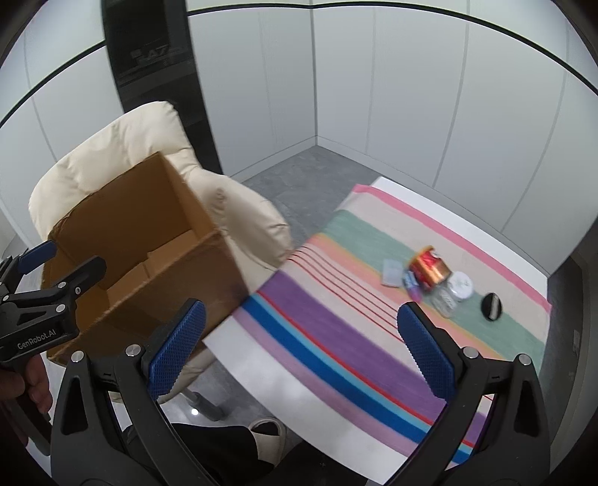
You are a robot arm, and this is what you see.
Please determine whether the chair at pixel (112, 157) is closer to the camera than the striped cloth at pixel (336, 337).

nope

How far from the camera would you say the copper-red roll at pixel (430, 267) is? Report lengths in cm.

31.9 cm

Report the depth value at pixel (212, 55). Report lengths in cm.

76.3 cm

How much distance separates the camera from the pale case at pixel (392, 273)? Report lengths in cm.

35.7 cm

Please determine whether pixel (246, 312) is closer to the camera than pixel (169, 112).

yep

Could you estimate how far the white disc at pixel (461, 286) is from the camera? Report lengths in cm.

32.3 cm

